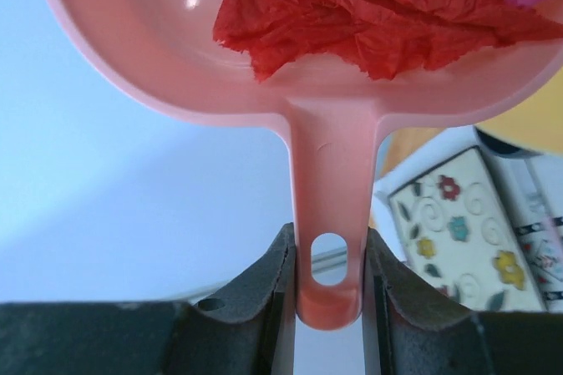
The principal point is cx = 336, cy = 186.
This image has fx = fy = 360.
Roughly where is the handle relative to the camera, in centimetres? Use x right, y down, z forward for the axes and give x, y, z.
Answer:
(-0.1, -1.3, 10.7)
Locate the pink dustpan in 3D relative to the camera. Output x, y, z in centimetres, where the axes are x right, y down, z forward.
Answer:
(-5.8, -4.6, 10.3)
